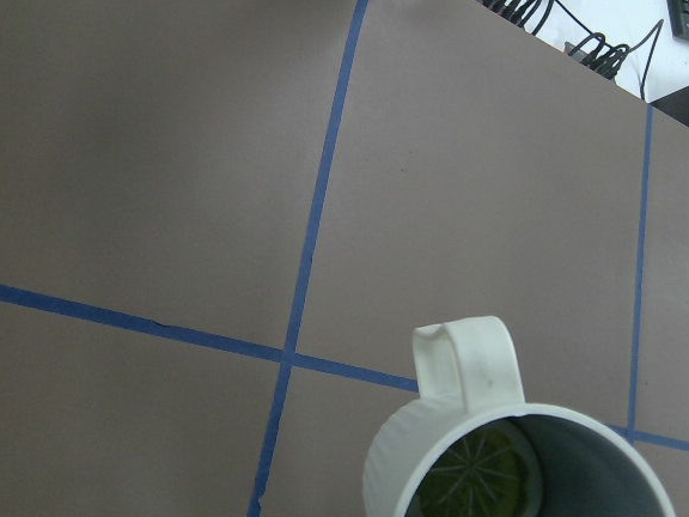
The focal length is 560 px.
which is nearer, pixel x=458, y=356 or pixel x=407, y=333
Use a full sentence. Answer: Looking at pixel x=458, y=356 and pixel x=407, y=333, the camera sits closer to pixel x=458, y=356.
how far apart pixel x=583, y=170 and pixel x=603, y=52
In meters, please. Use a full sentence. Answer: The real-world distance between pixel x=583, y=170 and pixel x=603, y=52 is approximately 0.241 m.
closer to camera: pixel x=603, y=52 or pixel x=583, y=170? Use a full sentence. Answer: Measured from the camera, the closer of pixel x=603, y=52 and pixel x=583, y=170 is pixel x=583, y=170.
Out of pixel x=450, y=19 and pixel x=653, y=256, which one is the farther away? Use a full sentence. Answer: In this photo, of pixel x=450, y=19 and pixel x=653, y=256, the more distant one is pixel x=653, y=256.
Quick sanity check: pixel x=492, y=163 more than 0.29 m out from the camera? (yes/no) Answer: Yes
